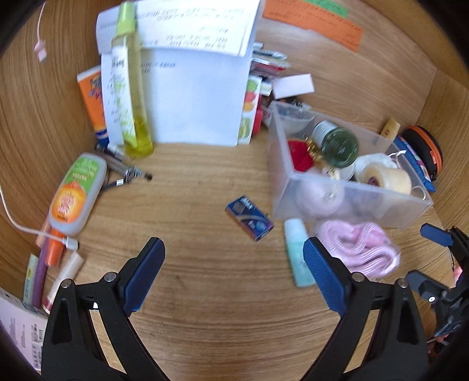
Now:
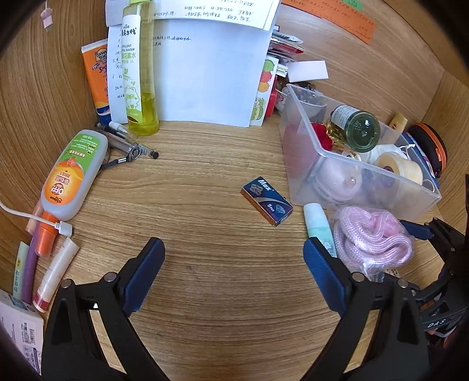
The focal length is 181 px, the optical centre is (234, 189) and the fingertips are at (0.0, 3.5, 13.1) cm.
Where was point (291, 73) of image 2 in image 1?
[276, 89]
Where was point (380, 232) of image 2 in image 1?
[362, 244]
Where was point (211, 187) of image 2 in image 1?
[199, 206]
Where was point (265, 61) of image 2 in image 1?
[247, 82]
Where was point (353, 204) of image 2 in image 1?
[335, 218]
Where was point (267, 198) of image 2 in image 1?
[248, 216]
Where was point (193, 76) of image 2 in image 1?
[182, 101]
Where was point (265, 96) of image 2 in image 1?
[250, 115]
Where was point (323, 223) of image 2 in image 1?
[302, 238]
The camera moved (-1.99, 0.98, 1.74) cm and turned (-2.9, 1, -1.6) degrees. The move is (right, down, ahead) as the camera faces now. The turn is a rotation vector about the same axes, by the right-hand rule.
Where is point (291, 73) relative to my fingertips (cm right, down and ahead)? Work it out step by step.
Same point in image 1: (276, 89)
Lens distortion: too large to triangulate
Depth by eye ≈ 22.9 cm
Right of the camera ≈ 9.0 cm
Down from the camera ≈ -18.2 cm
From the fingertips = (right, down, depth) - fingertips = (9.0, -18.2, 22.9) - (0.0, 3.5, 13.1) = (9.0, -21.7, 9.8) cm
If I closed now, would that point be between the fingertips? no
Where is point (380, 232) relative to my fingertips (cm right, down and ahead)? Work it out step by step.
Same point in image 1: (362, 244)
Lens distortion: too large to triangulate
Depth by eye ≈ 12.5 cm
Right of the camera ≈ 13.9 cm
Down from the camera ≈ 4.1 cm
From the fingertips = (right, down, depth) - fingertips = (13.9, 4.1, 12.5) - (0.0, 3.5, 13.1) = (13.9, 0.6, -0.6) cm
If I closed now, would that point be between the fingertips? no
